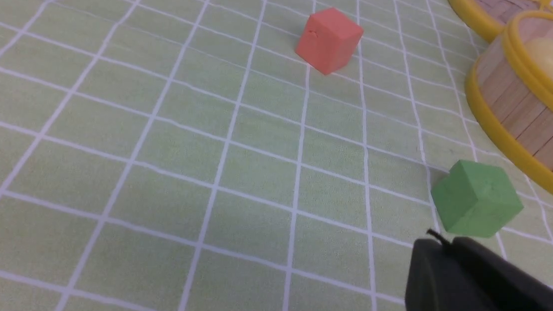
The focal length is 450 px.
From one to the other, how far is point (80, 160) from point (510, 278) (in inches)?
8.25

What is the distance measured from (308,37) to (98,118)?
0.181m

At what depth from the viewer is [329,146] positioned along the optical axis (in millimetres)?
310

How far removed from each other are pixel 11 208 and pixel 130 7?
7.65 inches

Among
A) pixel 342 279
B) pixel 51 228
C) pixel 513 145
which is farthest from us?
pixel 513 145

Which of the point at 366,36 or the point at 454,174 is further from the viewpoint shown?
the point at 366,36

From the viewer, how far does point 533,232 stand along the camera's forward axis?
12.65 inches

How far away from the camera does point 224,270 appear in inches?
8.67

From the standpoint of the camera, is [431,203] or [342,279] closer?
[342,279]

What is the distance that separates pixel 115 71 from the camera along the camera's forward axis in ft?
0.953

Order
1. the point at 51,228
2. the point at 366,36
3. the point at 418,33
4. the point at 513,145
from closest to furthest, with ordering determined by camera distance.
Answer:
1. the point at 51,228
2. the point at 513,145
3. the point at 366,36
4. the point at 418,33

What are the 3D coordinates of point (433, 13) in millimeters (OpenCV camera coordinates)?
(185, -167, 537)

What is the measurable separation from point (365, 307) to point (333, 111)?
6.05 inches

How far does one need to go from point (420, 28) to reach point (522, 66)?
152 millimetres

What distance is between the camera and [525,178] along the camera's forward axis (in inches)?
14.37

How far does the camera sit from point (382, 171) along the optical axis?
0.311 meters

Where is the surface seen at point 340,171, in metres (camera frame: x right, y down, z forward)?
(0.042, 0.010, 0.297)

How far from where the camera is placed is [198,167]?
0.849 ft

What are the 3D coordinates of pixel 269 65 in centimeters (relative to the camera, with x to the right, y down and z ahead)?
(-0.6, -7.1, 35.3)

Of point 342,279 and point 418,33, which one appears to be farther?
point 418,33

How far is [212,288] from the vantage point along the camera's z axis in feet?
0.695

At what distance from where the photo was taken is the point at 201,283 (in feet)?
0.696

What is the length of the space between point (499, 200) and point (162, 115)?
212 millimetres
